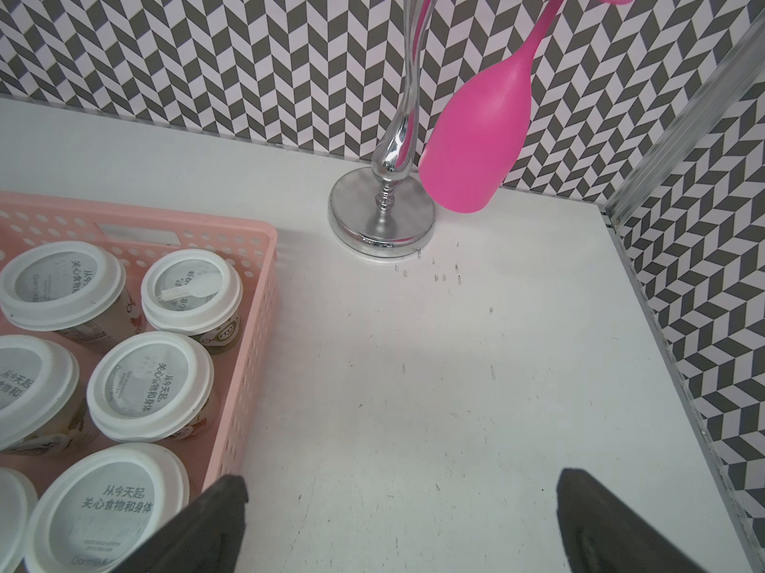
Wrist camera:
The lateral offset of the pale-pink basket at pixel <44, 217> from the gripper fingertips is 11.5 in to the left.
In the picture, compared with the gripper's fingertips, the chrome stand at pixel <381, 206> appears higher.
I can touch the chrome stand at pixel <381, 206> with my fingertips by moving 0.1 in to the left, 0.0 in up and 14.6 in forward.
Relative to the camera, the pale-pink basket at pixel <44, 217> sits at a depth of 10.7 in.
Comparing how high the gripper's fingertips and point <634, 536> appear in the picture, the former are higher.
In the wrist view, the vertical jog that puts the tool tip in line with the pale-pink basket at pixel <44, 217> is 0.9 in up.
